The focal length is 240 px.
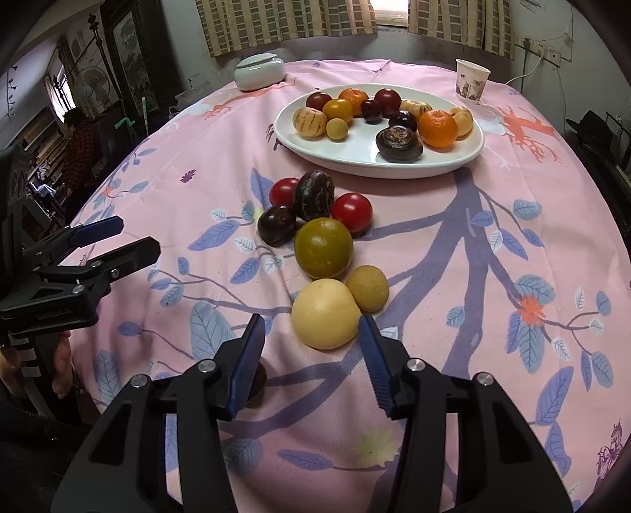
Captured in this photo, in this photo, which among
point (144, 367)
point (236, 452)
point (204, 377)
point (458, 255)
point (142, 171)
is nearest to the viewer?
point (204, 377)

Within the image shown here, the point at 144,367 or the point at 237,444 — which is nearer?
the point at 237,444

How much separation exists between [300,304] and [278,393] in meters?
0.05

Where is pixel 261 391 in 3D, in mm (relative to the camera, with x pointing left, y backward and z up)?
(29, -123, -77)

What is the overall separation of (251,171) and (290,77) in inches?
17.70

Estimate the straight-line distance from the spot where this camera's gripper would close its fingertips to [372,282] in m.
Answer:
0.04

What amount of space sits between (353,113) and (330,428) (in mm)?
317

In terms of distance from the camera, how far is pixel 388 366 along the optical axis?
0.253 ft

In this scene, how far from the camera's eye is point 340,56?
87.2cm

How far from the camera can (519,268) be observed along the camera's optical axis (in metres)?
0.14

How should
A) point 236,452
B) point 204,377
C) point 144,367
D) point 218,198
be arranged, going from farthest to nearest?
point 218,198, point 144,367, point 236,452, point 204,377

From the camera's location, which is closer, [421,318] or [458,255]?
[421,318]

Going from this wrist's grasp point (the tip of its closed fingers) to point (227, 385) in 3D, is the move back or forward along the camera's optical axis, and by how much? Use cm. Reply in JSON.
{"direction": "back", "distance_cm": 6.0}

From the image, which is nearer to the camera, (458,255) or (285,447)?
(285,447)

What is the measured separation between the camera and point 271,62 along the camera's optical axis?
1.484 ft

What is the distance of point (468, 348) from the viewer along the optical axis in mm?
118

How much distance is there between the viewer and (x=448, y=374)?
11.3 centimetres

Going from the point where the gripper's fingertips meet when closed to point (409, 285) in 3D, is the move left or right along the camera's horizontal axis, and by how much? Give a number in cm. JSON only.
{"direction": "right", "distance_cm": 6.3}

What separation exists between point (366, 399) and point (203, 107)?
65.1cm

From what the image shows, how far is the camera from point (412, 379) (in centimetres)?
6.9

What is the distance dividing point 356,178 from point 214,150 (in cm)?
21.8

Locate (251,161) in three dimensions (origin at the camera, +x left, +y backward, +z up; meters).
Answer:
(0.070, -0.259, 0.111)

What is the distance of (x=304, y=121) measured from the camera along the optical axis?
244 millimetres

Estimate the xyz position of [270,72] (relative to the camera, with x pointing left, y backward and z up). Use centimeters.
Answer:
(10.4, -46.4, 45.9)

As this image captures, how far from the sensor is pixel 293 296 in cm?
15.9

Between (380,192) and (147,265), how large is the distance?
194mm

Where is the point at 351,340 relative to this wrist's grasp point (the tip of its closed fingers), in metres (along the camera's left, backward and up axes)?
(-0.022, -0.008, -0.013)
